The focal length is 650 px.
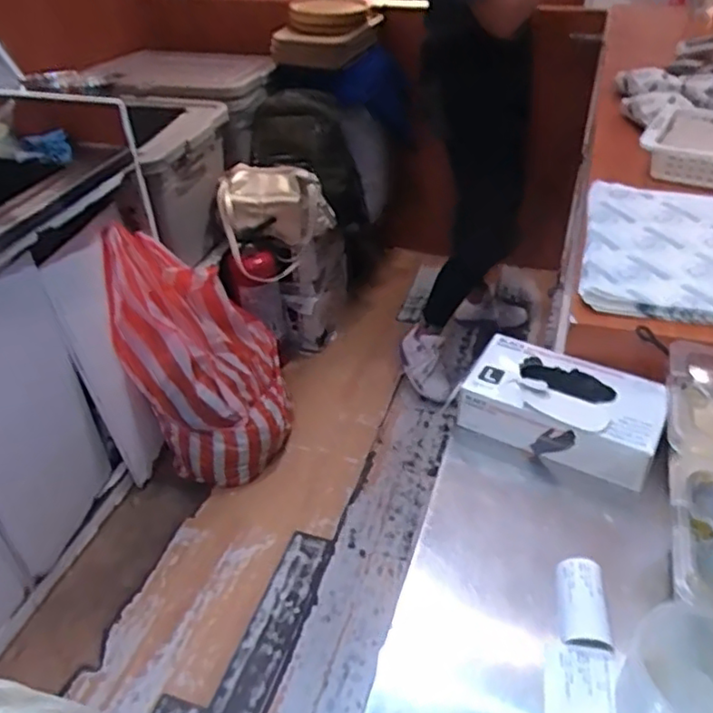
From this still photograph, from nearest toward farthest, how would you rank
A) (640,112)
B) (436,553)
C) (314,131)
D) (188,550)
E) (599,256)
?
(436,553) → (599,256) → (640,112) → (188,550) → (314,131)

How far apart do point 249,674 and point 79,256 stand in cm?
96.7

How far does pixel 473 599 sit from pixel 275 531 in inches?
43.90

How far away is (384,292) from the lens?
2.444 metres

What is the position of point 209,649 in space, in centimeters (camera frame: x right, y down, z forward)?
(-31.5, 63.1, 140.5)

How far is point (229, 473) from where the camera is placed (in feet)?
5.635

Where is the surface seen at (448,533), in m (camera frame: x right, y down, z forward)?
(0.091, 0.175, 0.644)

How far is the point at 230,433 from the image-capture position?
1659 millimetres

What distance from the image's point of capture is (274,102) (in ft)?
6.327

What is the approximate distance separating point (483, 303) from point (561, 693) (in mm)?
1672

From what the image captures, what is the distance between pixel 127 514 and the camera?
166.2cm

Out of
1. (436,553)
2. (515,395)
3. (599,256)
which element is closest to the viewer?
(436,553)

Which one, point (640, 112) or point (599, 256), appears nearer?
point (599, 256)

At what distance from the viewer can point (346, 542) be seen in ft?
5.204

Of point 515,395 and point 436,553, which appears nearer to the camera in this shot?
point 436,553

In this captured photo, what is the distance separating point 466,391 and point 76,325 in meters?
1.027

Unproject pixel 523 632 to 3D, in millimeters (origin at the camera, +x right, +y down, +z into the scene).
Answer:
(147, 242, 573)

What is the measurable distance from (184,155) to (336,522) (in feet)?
3.247

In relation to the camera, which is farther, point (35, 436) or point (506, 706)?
point (35, 436)

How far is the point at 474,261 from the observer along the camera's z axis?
1.769 meters

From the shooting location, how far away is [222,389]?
1729 millimetres

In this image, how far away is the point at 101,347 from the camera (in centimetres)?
153.2

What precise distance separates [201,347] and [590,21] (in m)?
1.436
